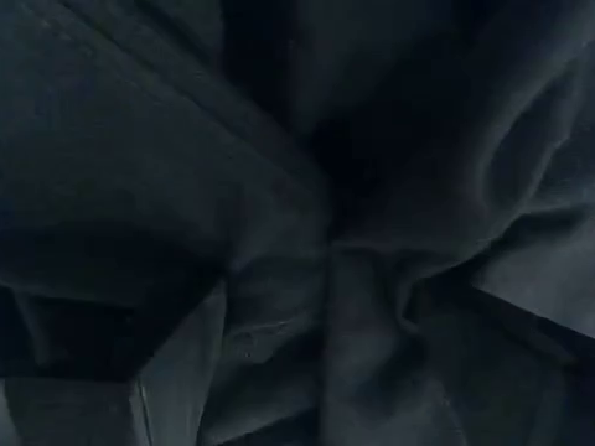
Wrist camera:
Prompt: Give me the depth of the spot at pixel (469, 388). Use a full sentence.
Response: The spot at pixel (469, 388) appears at a camera distance of 8.2 cm.

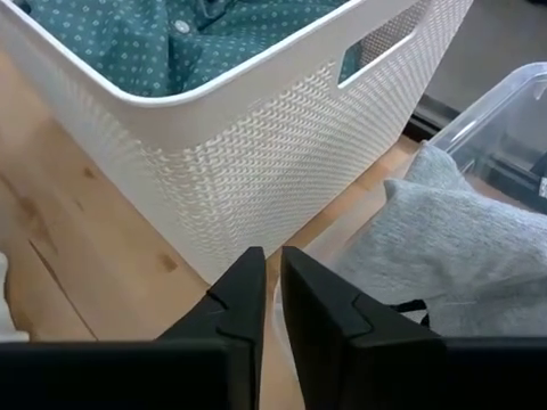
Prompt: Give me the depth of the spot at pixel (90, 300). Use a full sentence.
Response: The spot at pixel (90, 300) appears at a camera distance of 30.5 cm.

